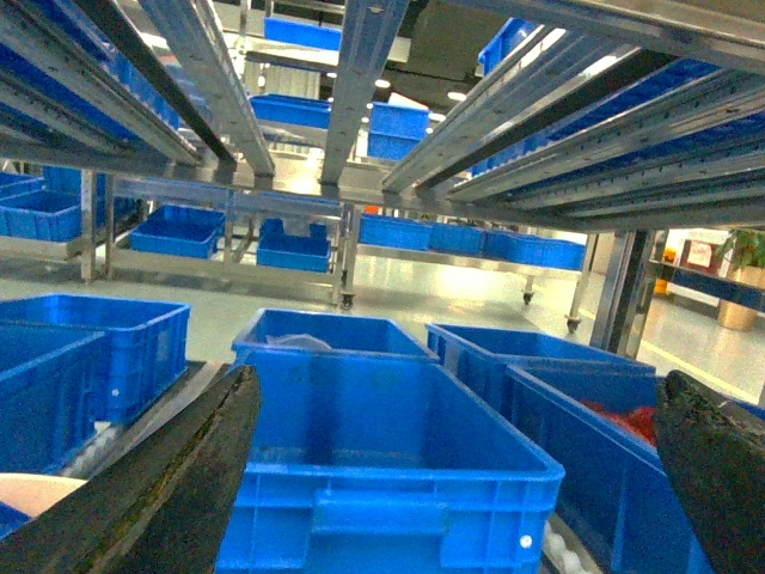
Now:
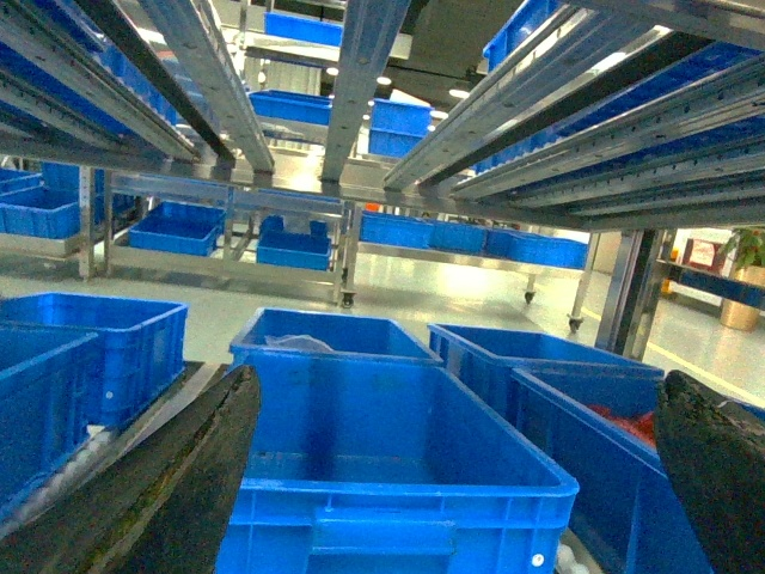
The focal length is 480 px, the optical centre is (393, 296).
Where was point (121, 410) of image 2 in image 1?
[126, 407]
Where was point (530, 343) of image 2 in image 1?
[526, 342]
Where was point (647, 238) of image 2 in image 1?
[639, 239]
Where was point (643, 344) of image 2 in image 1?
[637, 343]
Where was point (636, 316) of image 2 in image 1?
[630, 315]
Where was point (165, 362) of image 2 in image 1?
[168, 362]
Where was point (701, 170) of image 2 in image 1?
[686, 172]
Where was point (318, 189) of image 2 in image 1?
[317, 192]
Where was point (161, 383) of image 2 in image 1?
[165, 382]
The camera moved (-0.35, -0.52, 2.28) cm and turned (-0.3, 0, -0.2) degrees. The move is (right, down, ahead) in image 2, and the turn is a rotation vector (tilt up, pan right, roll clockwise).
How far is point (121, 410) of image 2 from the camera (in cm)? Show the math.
Match in image 1: (126, 407)
Lens distortion: small
Without the rotation = (126, 407) rotated by (0.3, 0, 0.2) degrees = (126, 403)
Parallax in y = 403 - 410 = -7 px, too small to triangulate
Depth by eye: about 78.6 cm
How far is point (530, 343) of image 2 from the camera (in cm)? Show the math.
Match in image 1: (526, 342)
Lens distortion: small
Without the rotation = (526, 342) rotated by (0.3, 0, 0.2) degrees = (526, 340)
Parallax in x = 526 - 530 = -4 px, too small to triangulate
Depth by eye: about 125.7 cm
